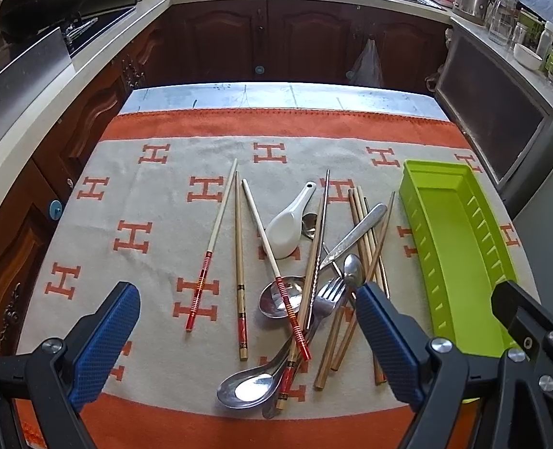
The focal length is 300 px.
<question>the fork at (326, 296) vs the point at (152, 47), which is further away
1: the fork at (326, 296)
2: the point at (152, 47)</question>
<answer>2</answer>
<question>Which has more distance from the camera: the white ceramic spoon at (288, 224) or the table at (208, 94)?
1: the white ceramic spoon
2: the table</question>
<answer>2</answer>
<question>What's the range from the camera to the point at (351, 122)?
1: 96.5 cm
2: 22.8 cm
3: 46.9 cm
4: 198.3 cm</question>
<answer>3</answer>
<question>Can you see whether the point at (256, 58) or the point at (26, 316) is farther from the camera?
1: the point at (26, 316)
2: the point at (256, 58)</question>
<answer>2</answer>
<question>Measured from the camera, is the point at (140, 103) farther than the point at (174, 246)?
1: No
2: Yes</question>
<answer>2</answer>
<question>Work out how far the point at (56, 24) is from the camera's viewpoint.
1: 156.3 cm
2: 106.4 cm
3: 72.4 cm
4: 49.3 cm</question>
<answer>4</answer>
